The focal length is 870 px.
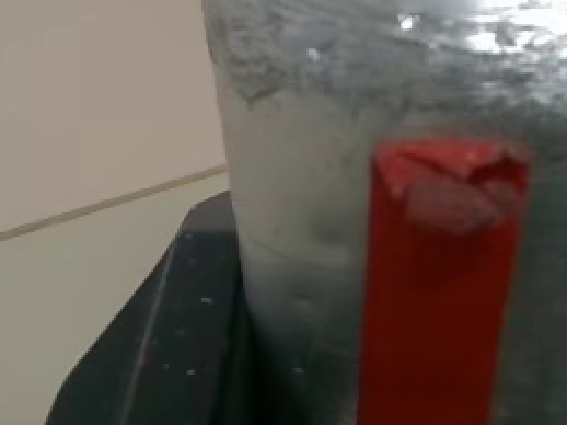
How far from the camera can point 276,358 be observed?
6.9 cm

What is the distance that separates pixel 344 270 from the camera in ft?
0.202

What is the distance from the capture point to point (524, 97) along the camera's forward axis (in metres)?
0.053

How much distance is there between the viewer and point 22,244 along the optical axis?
0.206 metres

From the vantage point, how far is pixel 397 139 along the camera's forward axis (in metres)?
0.057

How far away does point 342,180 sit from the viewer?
5.9 centimetres

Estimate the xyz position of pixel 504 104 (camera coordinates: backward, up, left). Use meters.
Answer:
(-0.054, 0.007, -0.014)

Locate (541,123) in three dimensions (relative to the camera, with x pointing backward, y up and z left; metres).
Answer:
(-0.053, 0.006, -0.017)

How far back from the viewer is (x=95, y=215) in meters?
0.215

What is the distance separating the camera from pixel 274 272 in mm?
65

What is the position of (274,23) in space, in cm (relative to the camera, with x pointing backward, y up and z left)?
(-5.9, 1.3, 0.0)

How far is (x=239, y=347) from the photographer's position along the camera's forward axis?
6.8 cm
